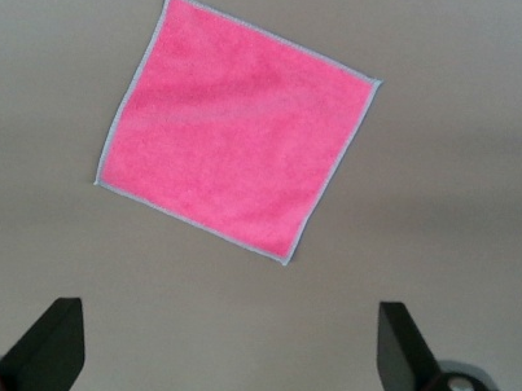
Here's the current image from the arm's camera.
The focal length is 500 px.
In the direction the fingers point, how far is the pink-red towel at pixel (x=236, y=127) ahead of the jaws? 38.7 cm.
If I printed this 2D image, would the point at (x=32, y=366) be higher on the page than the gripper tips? No.
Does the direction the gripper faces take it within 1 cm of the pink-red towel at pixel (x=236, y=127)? no
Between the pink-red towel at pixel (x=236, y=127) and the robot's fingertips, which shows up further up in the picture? The pink-red towel at pixel (x=236, y=127).
